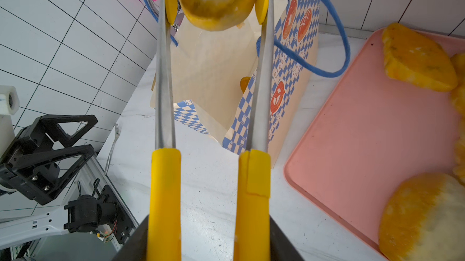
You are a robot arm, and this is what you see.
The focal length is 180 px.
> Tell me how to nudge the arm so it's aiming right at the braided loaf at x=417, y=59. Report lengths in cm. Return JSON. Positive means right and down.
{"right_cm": 35.8, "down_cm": -4.2}
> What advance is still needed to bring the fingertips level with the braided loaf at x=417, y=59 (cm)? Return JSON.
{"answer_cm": 25.8}
